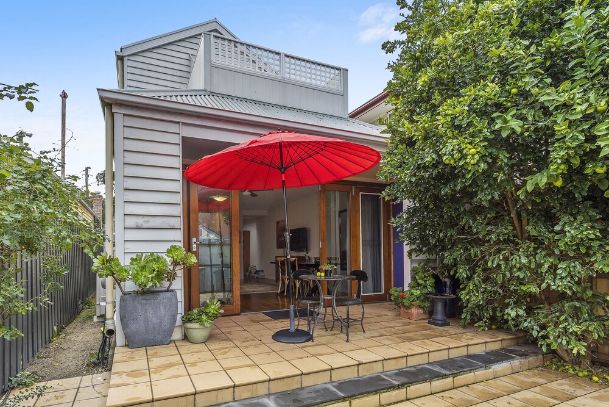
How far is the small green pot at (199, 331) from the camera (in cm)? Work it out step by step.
Endpoints: (183, 327), (211, 327)
Real size ≈ 29.0 cm
Apparent size = 211 − 183 = 28 px
Focal length ≈ 350 px
Distance = focal length × real size / apparent size = 350 × 29.0 / 28 = 362.5 cm
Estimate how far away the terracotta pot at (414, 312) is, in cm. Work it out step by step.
Endpoints: (399, 313), (428, 313)
Real size ≈ 39.3 cm
Apparent size = 428 − 399 = 29 px
Distance = focal length × real size / apparent size = 350 × 39.3 / 29 = 474.3 cm
